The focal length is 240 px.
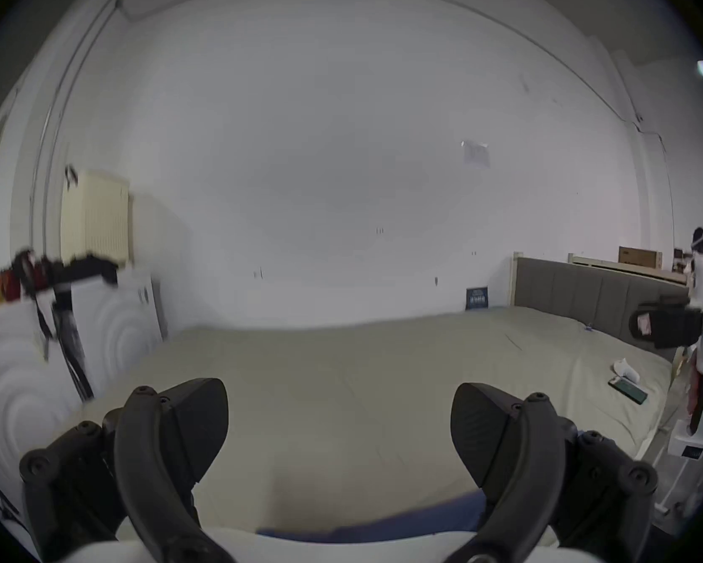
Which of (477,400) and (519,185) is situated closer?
(477,400)

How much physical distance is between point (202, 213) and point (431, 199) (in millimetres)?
1261

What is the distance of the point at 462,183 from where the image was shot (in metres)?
1.267

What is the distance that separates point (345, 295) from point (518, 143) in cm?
167.4

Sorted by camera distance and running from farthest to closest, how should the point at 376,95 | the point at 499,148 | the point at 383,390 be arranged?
the point at 499,148, the point at 376,95, the point at 383,390

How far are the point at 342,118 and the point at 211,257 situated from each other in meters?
1.030

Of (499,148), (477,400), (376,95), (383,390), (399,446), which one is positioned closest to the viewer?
(477,400)

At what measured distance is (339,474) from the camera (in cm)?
35.0

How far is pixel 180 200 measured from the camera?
1.030m

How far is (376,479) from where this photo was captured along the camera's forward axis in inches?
13.28

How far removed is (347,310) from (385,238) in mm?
432

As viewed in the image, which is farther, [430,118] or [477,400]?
[430,118]

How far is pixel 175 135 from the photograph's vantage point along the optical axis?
94.6 centimetres

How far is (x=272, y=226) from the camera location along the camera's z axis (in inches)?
44.93

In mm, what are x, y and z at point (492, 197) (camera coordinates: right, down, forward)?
(916, -536, 1316)

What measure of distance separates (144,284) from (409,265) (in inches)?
55.43

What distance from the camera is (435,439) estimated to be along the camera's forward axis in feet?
1.395

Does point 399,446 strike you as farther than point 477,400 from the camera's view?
Yes

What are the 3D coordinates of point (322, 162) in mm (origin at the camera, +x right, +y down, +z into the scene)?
(-146, -617, 1126)

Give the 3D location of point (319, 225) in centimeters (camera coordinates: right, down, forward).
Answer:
(-16.3, -28.5, 117.7)

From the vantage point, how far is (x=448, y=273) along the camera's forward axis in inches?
52.69

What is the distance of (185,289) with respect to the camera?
43.83 inches

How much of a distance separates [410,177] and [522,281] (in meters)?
0.953
